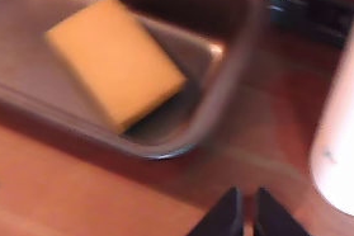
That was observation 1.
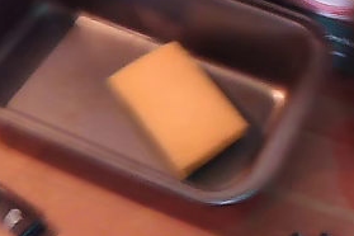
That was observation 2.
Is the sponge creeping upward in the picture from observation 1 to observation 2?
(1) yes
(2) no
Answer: 2
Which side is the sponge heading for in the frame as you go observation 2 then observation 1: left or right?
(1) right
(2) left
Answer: 2
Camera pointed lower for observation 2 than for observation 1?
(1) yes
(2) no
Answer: 2
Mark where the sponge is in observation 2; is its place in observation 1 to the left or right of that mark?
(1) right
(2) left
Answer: 2
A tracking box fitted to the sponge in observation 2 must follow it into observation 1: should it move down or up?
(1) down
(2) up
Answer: 2
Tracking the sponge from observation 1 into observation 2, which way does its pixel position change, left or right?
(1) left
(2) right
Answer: 2
